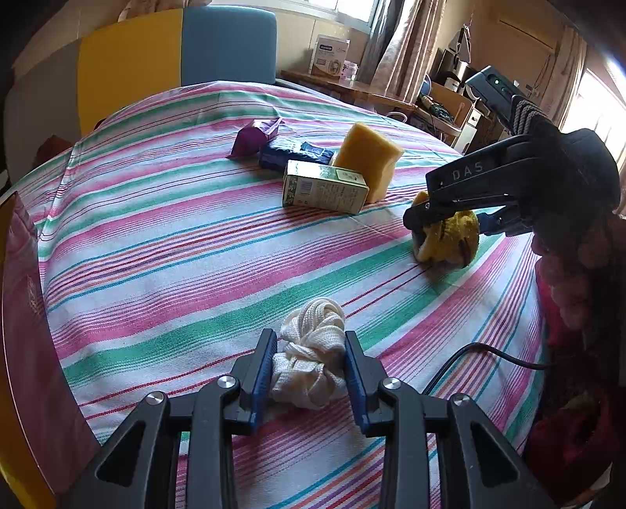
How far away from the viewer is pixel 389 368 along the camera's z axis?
124 millimetres

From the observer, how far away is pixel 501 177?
8.7 centimetres

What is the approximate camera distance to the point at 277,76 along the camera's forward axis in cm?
91.2

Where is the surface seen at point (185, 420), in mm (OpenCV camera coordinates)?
(-40, 48, 61)

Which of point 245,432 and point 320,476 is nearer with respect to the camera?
point 245,432

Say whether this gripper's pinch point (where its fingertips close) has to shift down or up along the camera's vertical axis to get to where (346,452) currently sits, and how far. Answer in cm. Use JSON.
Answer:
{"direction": "down", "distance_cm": 5.1}

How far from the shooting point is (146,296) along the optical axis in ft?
0.396

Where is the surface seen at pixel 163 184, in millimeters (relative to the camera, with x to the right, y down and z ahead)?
(-139, -86, 190)

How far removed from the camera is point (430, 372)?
12.6 cm

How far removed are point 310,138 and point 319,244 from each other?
22.6 centimetres

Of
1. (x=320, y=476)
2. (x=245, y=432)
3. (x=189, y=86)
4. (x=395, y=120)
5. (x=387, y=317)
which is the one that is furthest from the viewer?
(x=395, y=120)

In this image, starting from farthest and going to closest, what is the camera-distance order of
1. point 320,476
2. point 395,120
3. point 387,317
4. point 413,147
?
point 395,120, point 413,147, point 387,317, point 320,476

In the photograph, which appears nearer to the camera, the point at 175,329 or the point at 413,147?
the point at 175,329

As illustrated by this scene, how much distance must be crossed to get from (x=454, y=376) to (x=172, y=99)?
47.2 centimetres

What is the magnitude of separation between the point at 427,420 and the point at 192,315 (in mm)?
123

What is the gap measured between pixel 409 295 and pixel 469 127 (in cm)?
231.9

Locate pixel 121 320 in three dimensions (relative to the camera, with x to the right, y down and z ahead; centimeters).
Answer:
(-10.8, 2.7, 10.6)

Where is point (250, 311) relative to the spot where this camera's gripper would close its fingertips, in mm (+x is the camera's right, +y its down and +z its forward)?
(-32, -14, 2)

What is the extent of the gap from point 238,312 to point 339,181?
0.431 feet

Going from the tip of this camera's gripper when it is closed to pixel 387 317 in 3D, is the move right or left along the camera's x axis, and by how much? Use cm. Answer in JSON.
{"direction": "right", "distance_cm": 5.1}

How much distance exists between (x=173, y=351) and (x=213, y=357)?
2.2 cm

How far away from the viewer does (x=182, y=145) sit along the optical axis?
24.3 centimetres

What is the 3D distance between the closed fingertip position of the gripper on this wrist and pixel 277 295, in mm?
31

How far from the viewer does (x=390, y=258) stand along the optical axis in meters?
0.185

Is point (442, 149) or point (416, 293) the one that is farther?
point (442, 149)

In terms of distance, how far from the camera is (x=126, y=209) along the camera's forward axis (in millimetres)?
161

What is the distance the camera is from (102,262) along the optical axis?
12.5cm
